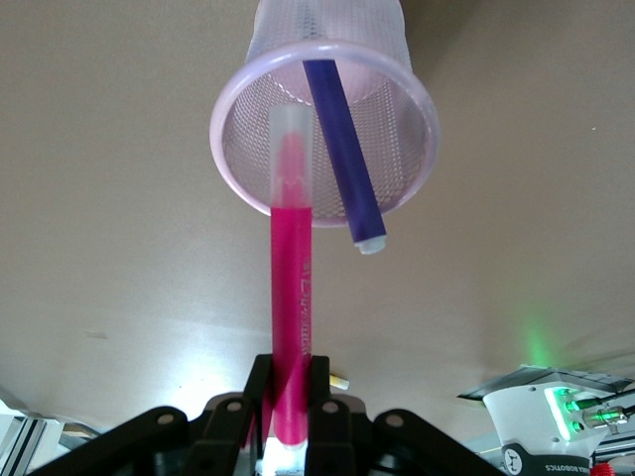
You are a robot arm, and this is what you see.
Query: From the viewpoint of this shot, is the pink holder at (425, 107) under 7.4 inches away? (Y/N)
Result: Y
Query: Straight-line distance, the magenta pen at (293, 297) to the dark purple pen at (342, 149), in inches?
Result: 2.0 inches
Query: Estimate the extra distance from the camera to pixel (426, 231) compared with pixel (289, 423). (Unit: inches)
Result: 8.3 inches
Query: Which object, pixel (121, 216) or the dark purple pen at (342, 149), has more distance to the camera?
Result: Pixel (121, 216)
